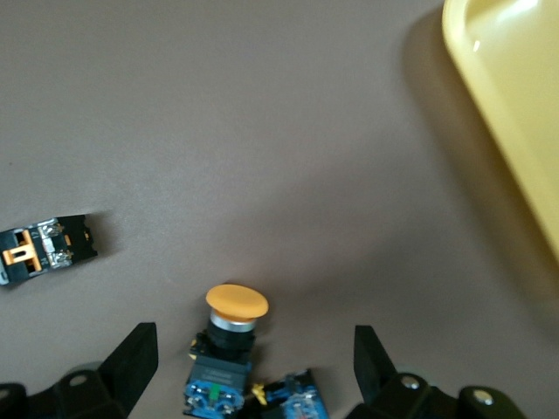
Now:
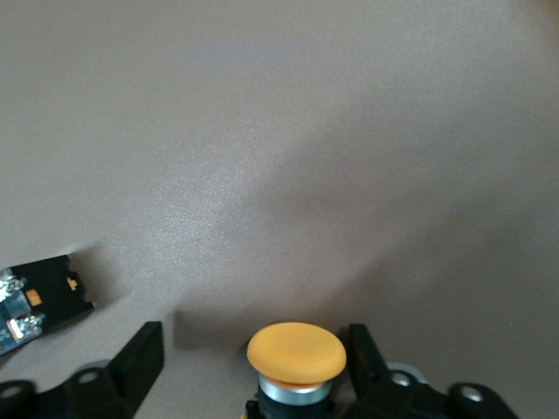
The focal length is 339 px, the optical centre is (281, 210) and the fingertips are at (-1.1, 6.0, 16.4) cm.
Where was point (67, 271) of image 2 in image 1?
[84, 226]
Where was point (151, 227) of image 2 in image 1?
[151, 206]
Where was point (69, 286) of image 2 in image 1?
[85, 237]
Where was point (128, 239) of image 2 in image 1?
[132, 212]
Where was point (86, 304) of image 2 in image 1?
[93, 251]
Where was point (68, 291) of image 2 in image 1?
[84, 240]
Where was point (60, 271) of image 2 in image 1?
[81, 225]
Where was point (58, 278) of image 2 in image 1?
[79, 230]
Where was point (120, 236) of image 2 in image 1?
[127, 209]
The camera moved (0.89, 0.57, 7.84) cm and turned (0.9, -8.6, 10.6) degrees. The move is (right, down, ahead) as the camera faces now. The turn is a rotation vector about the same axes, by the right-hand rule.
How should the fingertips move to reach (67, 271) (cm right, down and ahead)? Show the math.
Same point in image 1: (84, 226)
Lens distortion: small
Without the rotation = (84, 226) rotated by (-0.9, 8.6, -10.6) degrees = (153, 259)
Shift in x = 153 - 67 = 86 px
Pixels from centre = 153 - 281 = -128 px
Depth = (focal length × move right - pixels from centre × move ahead) / shift = (339 × 0.89 - (-128) × 7.84) / 86 = (301.71 - (-1003.52)) / 86 = 1305.23 / 86 = 15.2 cm
Right of the camera = (x - centre x) × depth / focal length = (67 - 281) × 15.2 / 339 = -9.6 cm
Down from the camera = (y - centre y) × depth / focal length = (271 - 210) × 15.2 / 339 = 2.7 cm
Offset = (right, down, depth) - fingertips = (-9.6, 2.7, 15.2) - (-1.1, 6.0, 16.4) = (-8.5, -3.3, -1.2) cm
Is that point where the fingertips would close? no
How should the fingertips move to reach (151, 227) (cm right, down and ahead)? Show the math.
Same point in image 1: (151, 206)
Lens distortion: small
Without the rotation = (151, 206) rotated by (-0.9, 8.6, -10.6) degrees = (208, 230)
Shift in x = 208 - 151 = 57 px
Pixels from centre = 208 - 281 = -73 px
Depth = (focal length × move right - pixels from centre × move ahead) / shift = (339 × 0.89 - (-73) × 7.84) / 57 = (301.71 - (-572.32)) / 57 = 874.03 / 57 = 15.3 cm
Right of the camera = (x - centre x) × depth / focal length = (151 - 281) × 15.3 / 339 = -5.9 cm
Down from the camera = (y - centre y) × depth / focal length = (227 - 210) × 15.3 / 339 = 0.8 cm
Offset = (right, down, depth) - fingertips = (-5.9, 0.8, 15.3) - (-1.1, 6.0, 16.4) = (-4.8, -5.2, -1.1) cm
Is that point where the fingertips would close? no
